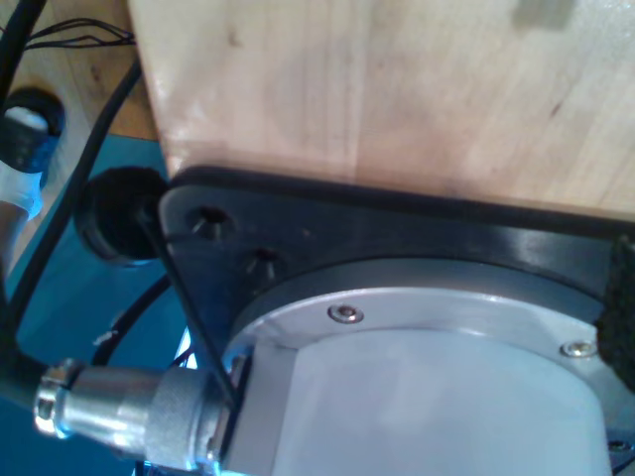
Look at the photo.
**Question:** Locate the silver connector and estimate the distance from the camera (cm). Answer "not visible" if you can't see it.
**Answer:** (x=118, y=406), 15.1 cm

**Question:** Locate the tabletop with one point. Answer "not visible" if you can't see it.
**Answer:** (x=347, y=89)

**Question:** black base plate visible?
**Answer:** yes

